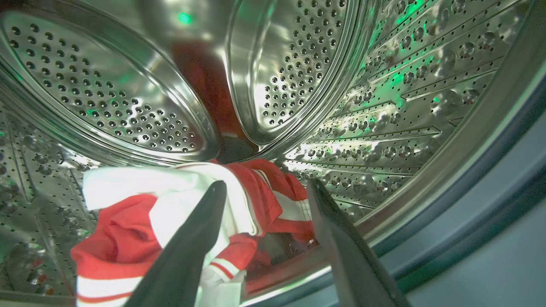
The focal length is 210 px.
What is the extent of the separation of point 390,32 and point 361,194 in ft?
0.603

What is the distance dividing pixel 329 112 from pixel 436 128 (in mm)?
139

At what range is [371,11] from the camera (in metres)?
0.238

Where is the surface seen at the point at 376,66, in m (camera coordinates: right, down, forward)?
(0.126, -0.098, 0.250)

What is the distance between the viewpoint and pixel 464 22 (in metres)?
0.162

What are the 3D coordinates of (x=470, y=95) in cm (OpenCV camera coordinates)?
(15.5, -4.1, 15.7)

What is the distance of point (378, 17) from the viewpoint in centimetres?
23.7

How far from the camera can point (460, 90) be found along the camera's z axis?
6.50 inches

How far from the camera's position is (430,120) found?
0.605 feet

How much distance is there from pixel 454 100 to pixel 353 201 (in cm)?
12.7

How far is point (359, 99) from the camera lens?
0.869 ft

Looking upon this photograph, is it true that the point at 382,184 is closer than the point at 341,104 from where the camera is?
Yes

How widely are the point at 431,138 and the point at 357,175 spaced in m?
0.077

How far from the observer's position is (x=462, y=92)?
0.539 ft

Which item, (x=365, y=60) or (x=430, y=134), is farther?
(x=365, y=60)

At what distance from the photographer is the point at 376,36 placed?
247 millimetres
